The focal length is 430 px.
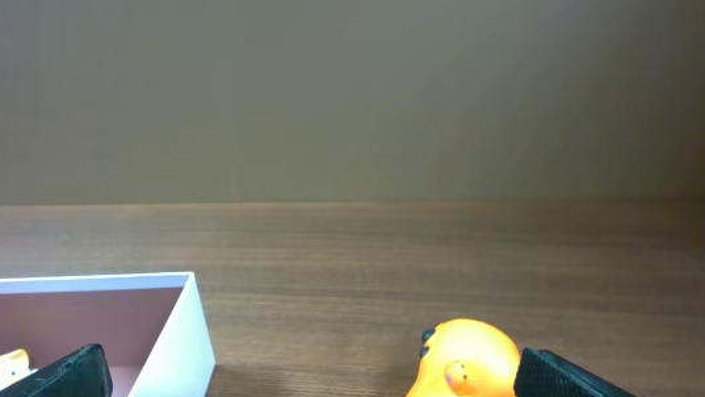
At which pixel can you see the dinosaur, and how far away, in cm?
(460,383), 23.8 cm

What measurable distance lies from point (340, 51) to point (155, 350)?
0.437 meters

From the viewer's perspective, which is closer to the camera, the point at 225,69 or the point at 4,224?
the point at 225,69

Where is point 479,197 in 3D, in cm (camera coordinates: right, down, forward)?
(18.5, -0.1, 63.7)

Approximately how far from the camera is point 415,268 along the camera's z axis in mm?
471

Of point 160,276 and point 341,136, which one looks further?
point 341,136

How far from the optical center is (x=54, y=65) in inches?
22.83

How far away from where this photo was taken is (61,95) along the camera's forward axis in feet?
1.964

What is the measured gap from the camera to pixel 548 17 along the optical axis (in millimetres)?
531

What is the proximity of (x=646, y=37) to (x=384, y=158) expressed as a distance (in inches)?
13.63

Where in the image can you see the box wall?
[177, 350]

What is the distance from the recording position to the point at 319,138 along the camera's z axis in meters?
0.610

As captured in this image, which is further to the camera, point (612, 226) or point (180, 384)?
point (612, 226)

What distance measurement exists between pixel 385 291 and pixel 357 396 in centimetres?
13.4

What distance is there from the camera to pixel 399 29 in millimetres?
543

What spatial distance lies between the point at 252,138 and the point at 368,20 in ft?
0.740

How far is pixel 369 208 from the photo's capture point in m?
0.621

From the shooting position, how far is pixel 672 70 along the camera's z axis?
55.2 cm

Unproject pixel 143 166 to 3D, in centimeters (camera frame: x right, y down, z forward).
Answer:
(-32.4, -5.0, 64.1)
